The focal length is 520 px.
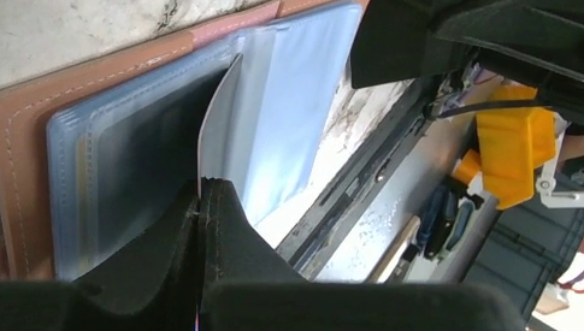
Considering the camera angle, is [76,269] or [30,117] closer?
[30,117]

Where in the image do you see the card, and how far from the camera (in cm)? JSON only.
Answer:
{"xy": [225, 113], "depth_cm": 16.4}

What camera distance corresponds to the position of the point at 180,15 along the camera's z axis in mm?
132

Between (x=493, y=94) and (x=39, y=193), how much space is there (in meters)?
0.688

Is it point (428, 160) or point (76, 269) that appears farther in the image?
point (428, 160)

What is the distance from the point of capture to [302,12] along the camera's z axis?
18.0 cm

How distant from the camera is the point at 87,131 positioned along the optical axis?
0.114 m

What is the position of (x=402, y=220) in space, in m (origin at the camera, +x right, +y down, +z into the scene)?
(0.147, 0.073, 0.736)

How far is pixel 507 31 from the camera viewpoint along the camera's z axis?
238 mm

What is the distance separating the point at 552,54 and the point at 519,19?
0.093 ft

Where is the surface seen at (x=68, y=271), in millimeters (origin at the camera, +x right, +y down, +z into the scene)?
(-59, 28, 134)

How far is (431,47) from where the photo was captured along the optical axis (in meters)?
0.246

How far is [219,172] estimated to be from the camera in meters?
0.176

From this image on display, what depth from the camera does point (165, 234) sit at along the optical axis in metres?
0.099

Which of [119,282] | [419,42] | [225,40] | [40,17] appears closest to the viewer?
[119,282]

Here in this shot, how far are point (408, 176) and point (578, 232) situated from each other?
2.291m

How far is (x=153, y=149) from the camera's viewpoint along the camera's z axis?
5.53 inches
